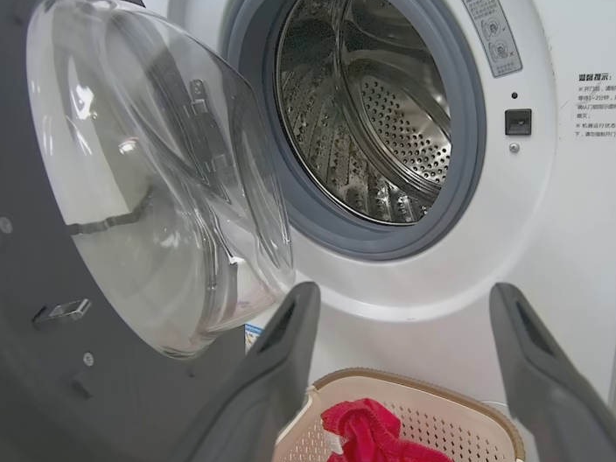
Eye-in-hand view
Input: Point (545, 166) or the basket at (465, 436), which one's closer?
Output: The closer one is point (545, 166).
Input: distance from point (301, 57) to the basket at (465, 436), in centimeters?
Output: Best guess: 66.9 cm.
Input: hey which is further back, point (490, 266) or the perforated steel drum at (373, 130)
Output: I think the perforated steel drum at (373, 130).
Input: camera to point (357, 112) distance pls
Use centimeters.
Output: Close to 91.5 cm.
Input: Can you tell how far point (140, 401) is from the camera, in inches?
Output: Roughly 11.0 in from the viewpoint.
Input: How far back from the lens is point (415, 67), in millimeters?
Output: I'd say 788 mm.
